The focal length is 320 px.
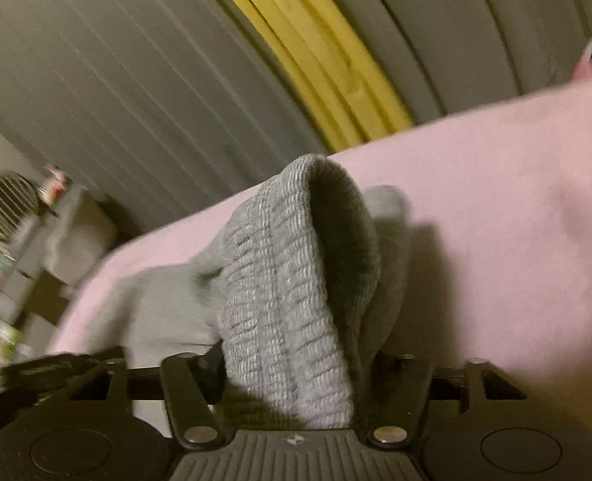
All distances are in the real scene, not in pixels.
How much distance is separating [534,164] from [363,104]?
2.880ft

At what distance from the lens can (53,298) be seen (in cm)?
145.7

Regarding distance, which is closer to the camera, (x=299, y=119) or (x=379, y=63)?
(x=379, y=63)

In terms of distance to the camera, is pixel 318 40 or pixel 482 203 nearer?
pixel 482 203

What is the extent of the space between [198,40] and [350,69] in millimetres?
556

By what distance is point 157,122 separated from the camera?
1295 millimetres

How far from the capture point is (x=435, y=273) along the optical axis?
241 mm

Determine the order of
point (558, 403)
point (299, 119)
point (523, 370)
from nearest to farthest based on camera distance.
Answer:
point (558, 403)
point (523, 370)
point (299, 119)

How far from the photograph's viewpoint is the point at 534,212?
8.65 inches

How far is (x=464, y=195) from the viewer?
28.1 centimetres

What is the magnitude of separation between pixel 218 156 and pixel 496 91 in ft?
3.826

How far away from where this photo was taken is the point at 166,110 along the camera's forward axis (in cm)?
123.7

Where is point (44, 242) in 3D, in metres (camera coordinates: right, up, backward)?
(-1.491, 0.030, -1.486)

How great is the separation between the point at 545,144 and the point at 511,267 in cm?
16.7

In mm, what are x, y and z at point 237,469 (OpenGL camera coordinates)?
(-11, -40, -46)

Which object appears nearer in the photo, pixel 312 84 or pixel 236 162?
pixel 312 84

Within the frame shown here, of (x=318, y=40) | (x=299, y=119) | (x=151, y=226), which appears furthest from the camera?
(x=151, y=226)

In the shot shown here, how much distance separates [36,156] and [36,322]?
1.105 meters

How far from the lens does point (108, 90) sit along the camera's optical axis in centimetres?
117.3

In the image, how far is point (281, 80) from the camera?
106.8 centimetres

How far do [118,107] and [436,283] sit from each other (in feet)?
5.022

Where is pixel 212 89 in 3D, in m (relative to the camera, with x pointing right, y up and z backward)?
(-0.326, 0.598, -1.140)

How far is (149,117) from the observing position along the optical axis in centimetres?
127.6
